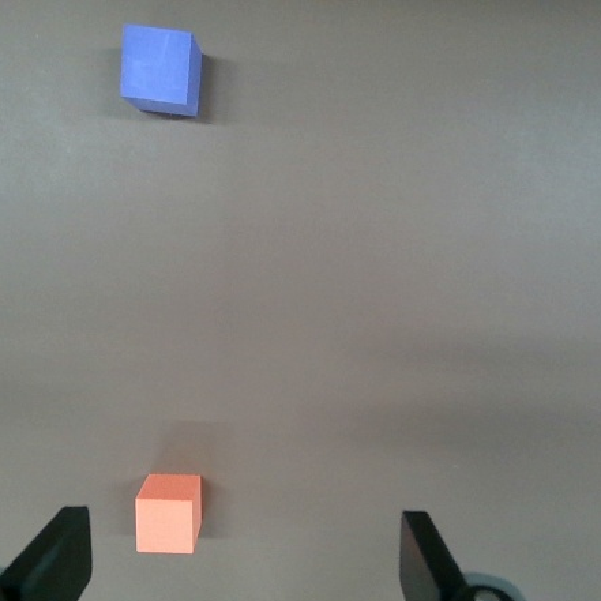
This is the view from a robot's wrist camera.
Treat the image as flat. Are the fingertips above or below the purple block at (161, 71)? Below.
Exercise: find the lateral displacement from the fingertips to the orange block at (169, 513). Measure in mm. 108 mm to the left.
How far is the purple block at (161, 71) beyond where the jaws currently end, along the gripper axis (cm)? 33.2 cm.
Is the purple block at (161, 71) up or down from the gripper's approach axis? Up.
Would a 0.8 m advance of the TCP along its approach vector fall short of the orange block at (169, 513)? No.
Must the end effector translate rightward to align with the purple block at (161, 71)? No.
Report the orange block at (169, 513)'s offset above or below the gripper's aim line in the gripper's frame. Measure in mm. 179 mm down.
